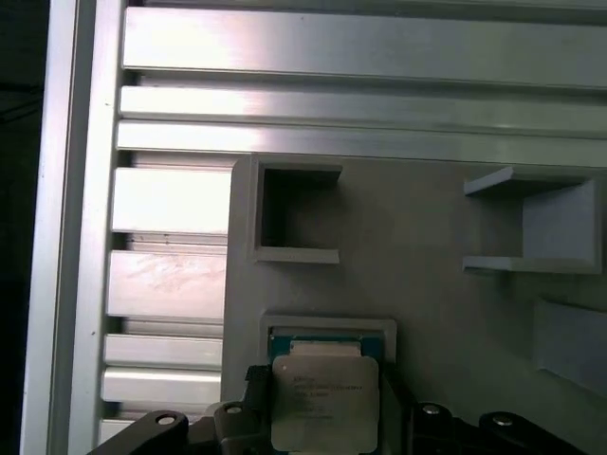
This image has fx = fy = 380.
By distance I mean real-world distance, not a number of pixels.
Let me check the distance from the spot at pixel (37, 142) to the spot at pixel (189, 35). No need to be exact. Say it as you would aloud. one hundred eleven centimetres
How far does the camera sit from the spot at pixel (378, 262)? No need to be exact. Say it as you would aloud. seventeen centimetres
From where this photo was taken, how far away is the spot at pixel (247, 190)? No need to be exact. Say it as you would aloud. seventeen centimetres
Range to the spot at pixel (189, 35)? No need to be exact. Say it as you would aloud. eighteen centimetres
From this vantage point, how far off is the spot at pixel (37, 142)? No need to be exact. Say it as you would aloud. one hundred four centimetres
